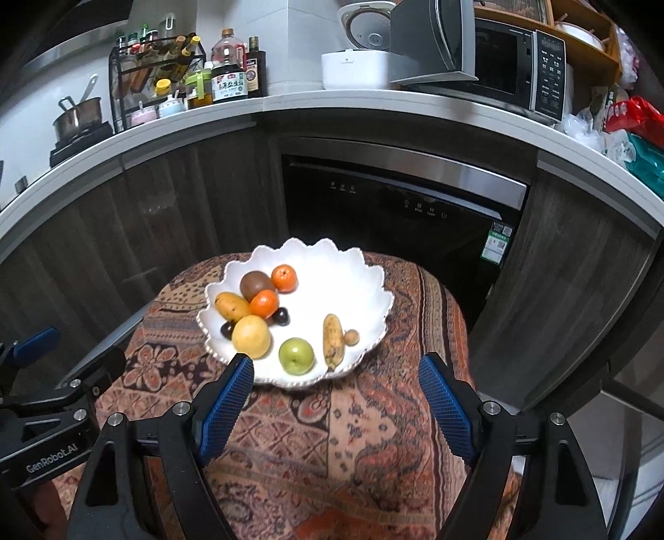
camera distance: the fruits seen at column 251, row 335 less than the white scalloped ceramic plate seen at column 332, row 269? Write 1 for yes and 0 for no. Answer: 1
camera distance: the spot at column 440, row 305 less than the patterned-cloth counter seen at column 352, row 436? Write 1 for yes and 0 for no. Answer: 0
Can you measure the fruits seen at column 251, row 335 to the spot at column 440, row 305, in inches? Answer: roughly 13 in
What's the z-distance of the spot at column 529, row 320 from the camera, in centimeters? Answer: roughly 46 cm
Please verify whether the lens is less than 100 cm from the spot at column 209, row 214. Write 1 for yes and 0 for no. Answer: 1
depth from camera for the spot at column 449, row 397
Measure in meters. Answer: roughly 0.08 m
